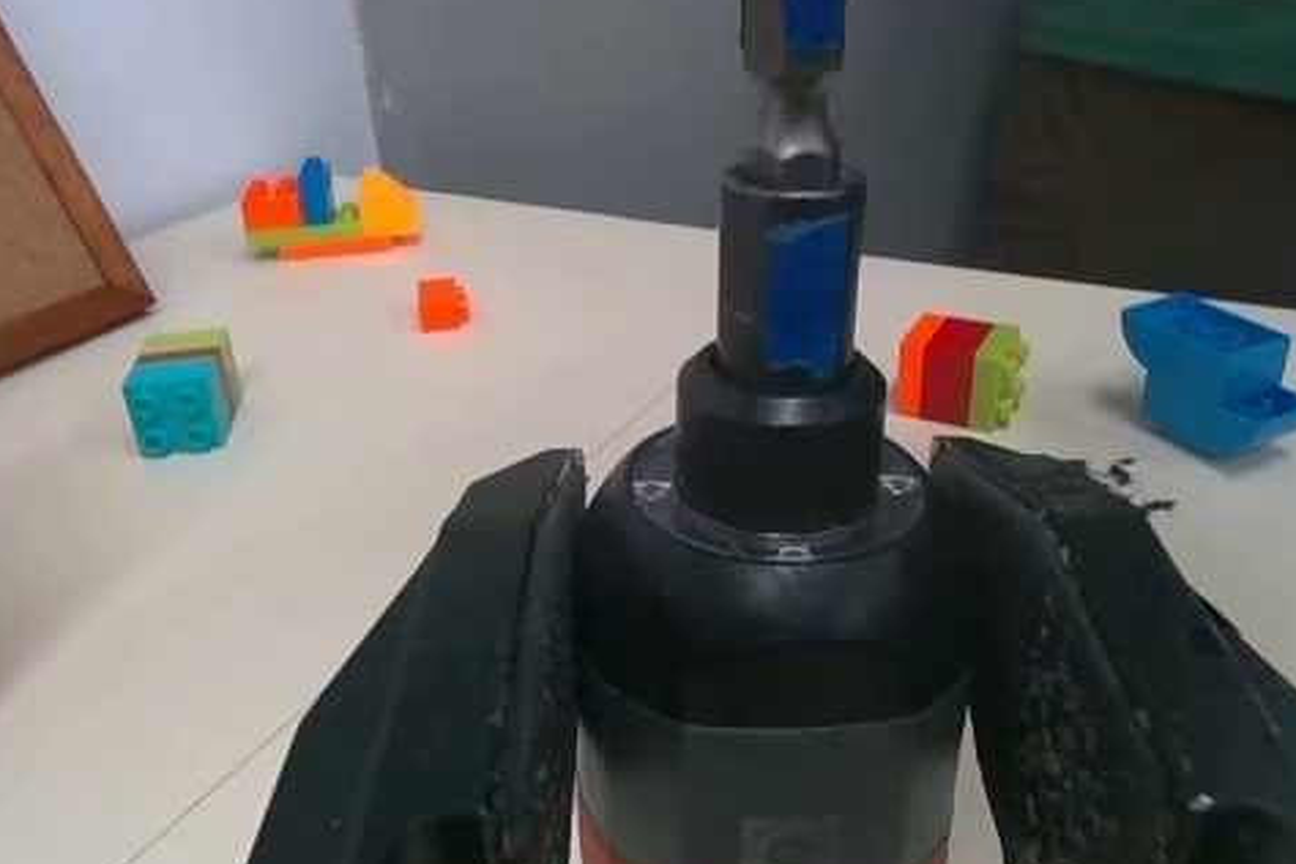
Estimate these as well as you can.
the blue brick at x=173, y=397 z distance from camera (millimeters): 404
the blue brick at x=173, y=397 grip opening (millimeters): 35
